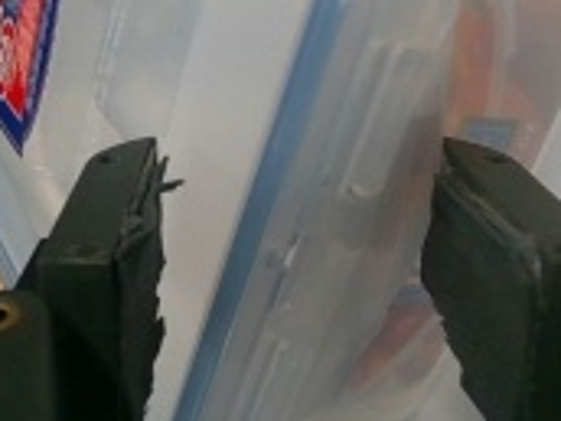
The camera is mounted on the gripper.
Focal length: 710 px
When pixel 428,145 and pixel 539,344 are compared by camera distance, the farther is pixel 428,145.
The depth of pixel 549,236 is 0.08 m.
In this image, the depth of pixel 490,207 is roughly 0.08 m.
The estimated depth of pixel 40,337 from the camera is 0.06 m.
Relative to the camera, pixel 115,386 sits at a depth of 0.08 m.
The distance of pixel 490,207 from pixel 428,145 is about 0.02 m.
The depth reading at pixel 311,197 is 0.09 m.
